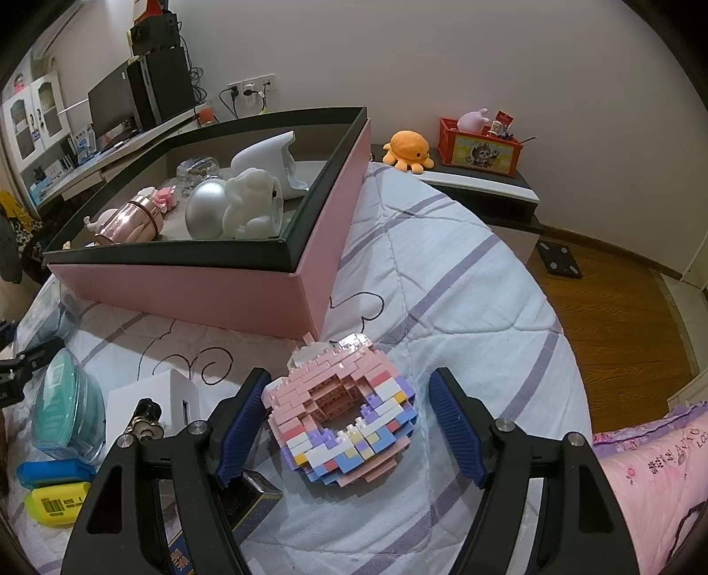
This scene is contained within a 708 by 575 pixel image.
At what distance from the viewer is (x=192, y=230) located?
6.00 inches

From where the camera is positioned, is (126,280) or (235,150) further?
(235,150)

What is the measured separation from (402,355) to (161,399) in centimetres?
10.9

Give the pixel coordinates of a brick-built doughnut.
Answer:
(341, 420)

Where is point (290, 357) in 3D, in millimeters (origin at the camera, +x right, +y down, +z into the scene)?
(-25, 23, 114)

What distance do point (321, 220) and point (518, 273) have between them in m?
0.127

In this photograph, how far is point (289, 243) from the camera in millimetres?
90

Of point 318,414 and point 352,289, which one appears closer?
point 318,414

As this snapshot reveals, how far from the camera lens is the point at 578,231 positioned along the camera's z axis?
1187 millimetres

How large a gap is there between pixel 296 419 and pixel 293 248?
2.28 inches

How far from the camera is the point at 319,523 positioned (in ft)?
0.251

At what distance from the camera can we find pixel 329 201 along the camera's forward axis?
0.126m

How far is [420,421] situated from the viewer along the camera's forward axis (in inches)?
3.96

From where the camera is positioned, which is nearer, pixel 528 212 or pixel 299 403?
pixel 299 403

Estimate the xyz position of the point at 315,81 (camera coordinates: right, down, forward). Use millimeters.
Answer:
(-143, -959, 880)

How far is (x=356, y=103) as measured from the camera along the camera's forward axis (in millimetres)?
953

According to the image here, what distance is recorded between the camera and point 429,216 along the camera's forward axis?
0.184 m

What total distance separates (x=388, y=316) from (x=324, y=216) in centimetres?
5.7
